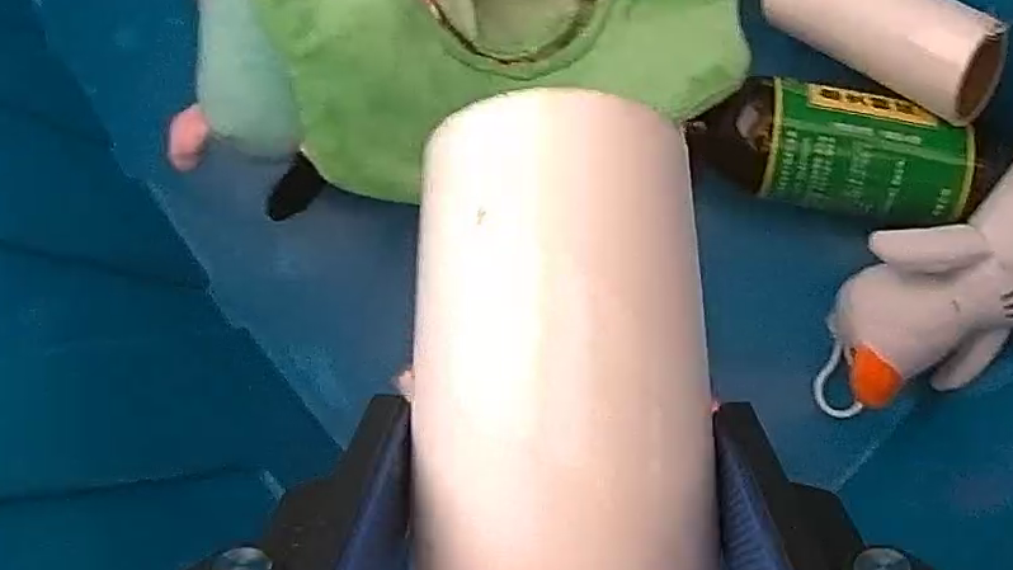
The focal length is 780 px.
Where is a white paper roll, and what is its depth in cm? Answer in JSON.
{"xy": [560, 394], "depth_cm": 9.5}
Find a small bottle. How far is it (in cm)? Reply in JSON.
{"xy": [863, 154], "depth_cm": 24.2}
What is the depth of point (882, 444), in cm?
26.5
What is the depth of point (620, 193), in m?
0.11
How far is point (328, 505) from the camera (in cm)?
8.6
